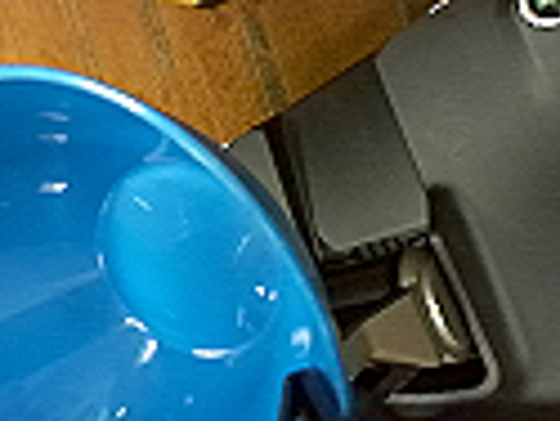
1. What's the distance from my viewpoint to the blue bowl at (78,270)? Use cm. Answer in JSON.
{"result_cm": 18.3}
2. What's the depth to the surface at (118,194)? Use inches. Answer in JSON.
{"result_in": 6.9}
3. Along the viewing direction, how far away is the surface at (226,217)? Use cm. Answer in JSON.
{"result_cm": 16.3}
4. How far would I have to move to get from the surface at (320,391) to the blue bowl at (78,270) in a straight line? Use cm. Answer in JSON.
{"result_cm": 13.2}
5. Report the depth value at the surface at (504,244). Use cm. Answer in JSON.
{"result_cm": 42.9}
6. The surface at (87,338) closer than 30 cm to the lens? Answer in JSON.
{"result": true}
